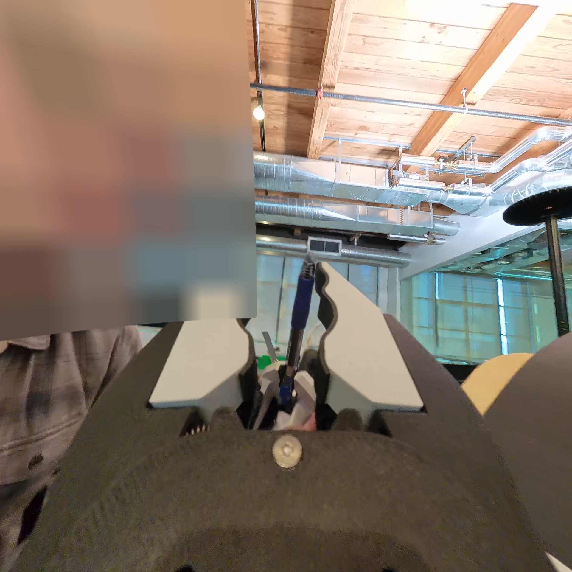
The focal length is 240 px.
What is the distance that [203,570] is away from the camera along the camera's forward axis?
3.6 centimetres

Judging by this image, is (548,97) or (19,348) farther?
(548,97)

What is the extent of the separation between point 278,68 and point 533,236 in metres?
3.993

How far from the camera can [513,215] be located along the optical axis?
4.927ft

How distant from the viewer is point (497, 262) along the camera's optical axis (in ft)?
14.869

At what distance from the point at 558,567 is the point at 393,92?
317.0 cm

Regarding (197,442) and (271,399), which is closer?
(197,442)

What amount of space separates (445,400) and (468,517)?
2.6cm

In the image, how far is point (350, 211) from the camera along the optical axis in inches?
140.61

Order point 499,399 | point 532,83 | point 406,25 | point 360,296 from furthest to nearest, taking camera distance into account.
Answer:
1. point 532,83
2. point 406,25
3. point 499,399
4. point 360,296

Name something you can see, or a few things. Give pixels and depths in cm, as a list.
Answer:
- pen [303,297]: 15.3 cm

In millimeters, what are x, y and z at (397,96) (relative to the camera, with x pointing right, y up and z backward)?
(1116, 1901, -2406)

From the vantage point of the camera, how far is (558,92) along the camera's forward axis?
223.2 cm

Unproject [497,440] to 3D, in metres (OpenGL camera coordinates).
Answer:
(0.238, -0.174, -0.269)

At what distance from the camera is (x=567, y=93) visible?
223.3cm

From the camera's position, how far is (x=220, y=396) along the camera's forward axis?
66 mm

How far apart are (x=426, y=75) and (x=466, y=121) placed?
2.599 feet

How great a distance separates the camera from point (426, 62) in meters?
2.090
